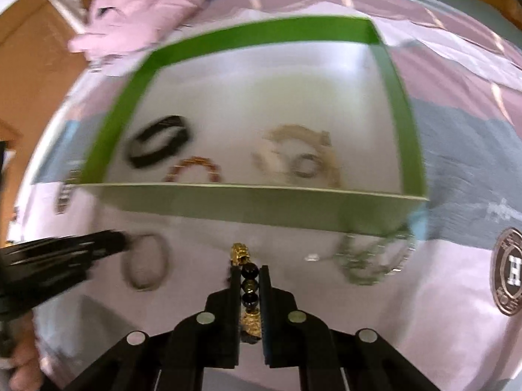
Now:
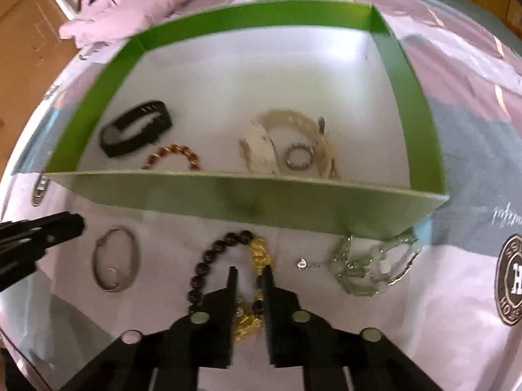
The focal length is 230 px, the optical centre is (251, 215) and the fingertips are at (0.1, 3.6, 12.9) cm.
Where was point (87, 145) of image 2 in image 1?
[112, 158]
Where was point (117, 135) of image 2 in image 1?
[140, 148]
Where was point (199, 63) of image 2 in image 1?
[214, 78]
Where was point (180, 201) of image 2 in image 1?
[203, 206]
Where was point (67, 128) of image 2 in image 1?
[93, 141]
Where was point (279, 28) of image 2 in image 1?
[285, 45]
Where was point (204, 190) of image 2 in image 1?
[223, 198]
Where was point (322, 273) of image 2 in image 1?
[328, 266]
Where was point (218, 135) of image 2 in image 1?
[235, 147]
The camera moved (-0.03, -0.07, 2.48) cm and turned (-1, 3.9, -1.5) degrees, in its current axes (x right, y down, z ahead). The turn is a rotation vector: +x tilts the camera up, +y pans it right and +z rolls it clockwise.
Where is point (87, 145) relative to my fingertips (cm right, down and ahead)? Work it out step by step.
Same point in image 1: (112, 158)
Lens distortion: too large to triangulate
Depth by eye ≈ 18.1 cm
Right of the camera ≈ -16.6 cm
Down from the camera ≈ -7.1 cm
From the fingertips = (right, down, depth) - fingertips = (-16.6, -7.1, 18.1) - (0.1, 3.6, 12.9) = (-16.7, -10.7, 5.2) cm
Between the fingers? no
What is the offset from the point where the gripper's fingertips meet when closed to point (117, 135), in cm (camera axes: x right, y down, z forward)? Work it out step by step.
Same point in image 1: (140, 148)
Lens distortion: too large to triangulate
Depth by eye ≈ 20.4 cm
Right of the camera ≈ -14.3 cm
Down from the camera ≈ -8.6 cm
From the fingertips = (right, down, depth) - fingertips = (-14.3, -8.6, 20.4) - (0.1, 3.6, 12.9) = (-14.4, -12.2, 7.5) cm
Between the fingers? no
